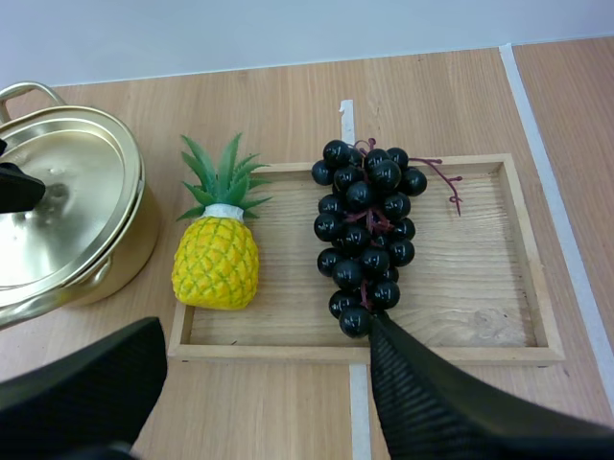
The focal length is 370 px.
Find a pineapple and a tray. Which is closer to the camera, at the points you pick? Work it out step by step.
Pineapple: at (216, 258), depth ~ 24.1 cm
Tray: at (474, 302), depth ~ 26.6 cm
Compare the depths: 24.1 < 26.6
Answer: pineapple
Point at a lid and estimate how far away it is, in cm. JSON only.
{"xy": [78, 149], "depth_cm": 29.0}
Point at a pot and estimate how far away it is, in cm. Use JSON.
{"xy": [78, 235], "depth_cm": 25.4}
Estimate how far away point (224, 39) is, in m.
0.376
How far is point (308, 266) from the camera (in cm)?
29.2
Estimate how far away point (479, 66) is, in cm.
37.1
